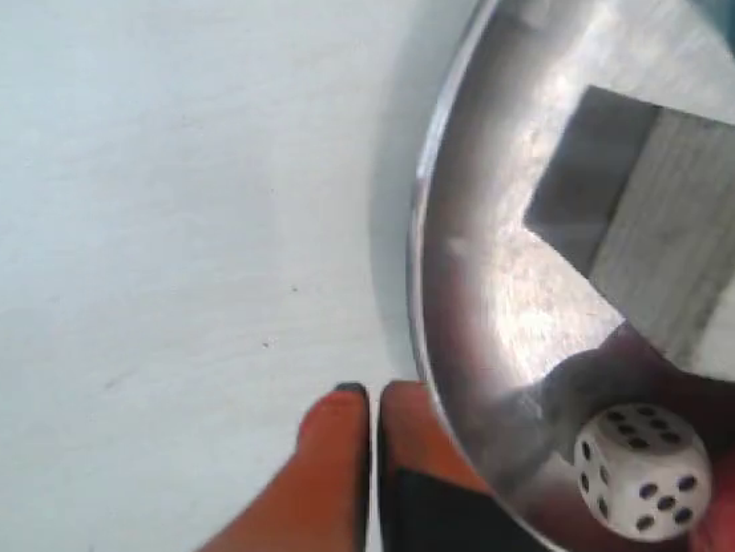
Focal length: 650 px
Q1. Find a die and give the pixel.
A1. [639, 468]

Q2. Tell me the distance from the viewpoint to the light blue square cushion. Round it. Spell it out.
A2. can't see any light blue square cushion

